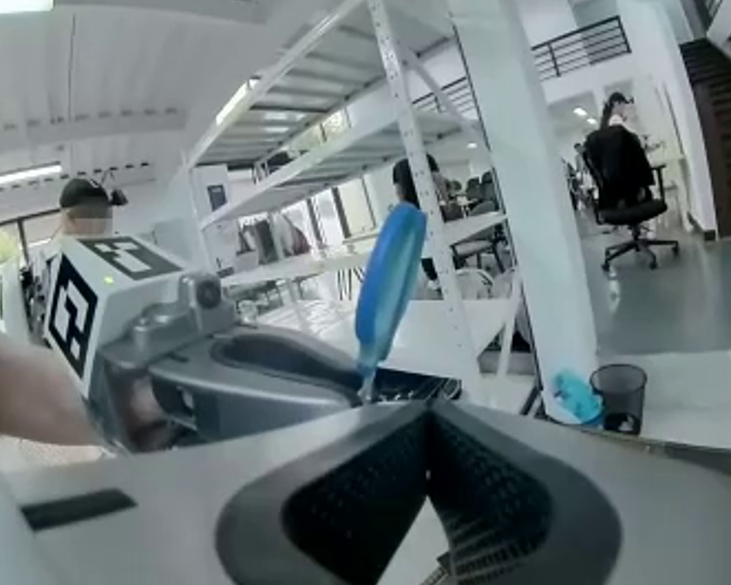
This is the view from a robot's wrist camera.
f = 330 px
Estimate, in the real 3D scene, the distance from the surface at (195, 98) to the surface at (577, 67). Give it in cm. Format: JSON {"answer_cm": 649}
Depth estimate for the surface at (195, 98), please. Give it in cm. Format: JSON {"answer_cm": 309}
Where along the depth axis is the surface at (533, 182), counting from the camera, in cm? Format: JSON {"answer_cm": 109}
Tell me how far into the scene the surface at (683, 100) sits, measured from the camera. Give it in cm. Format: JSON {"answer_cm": 159}
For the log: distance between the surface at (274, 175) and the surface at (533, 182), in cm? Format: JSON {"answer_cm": 109}
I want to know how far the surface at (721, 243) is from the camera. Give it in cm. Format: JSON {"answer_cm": 165}
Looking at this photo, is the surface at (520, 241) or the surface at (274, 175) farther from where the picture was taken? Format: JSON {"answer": "surface at (274, 175)"}
